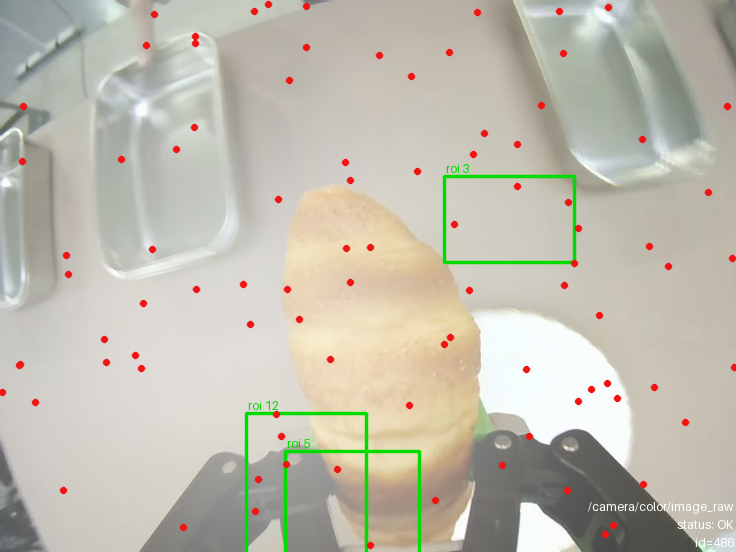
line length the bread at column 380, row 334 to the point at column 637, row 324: 11.3 inches
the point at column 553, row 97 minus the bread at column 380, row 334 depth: 5.6 inches
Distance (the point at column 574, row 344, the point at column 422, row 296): 9.1 inches
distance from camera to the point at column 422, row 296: 4.3 inches
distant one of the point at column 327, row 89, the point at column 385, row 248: The point at column 327, row 89
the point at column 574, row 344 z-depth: 11.2 inches
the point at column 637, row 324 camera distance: 11.4 inches
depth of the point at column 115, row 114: 12.2 inches
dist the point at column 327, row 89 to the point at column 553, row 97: 7.0 inches
